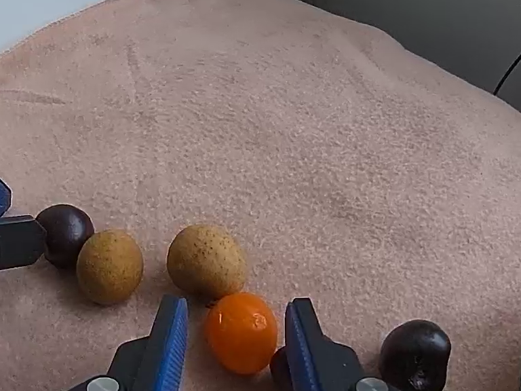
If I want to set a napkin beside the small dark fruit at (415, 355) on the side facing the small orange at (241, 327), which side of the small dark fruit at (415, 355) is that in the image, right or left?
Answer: left
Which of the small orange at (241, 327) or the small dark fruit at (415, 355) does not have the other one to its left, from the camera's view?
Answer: the small orange
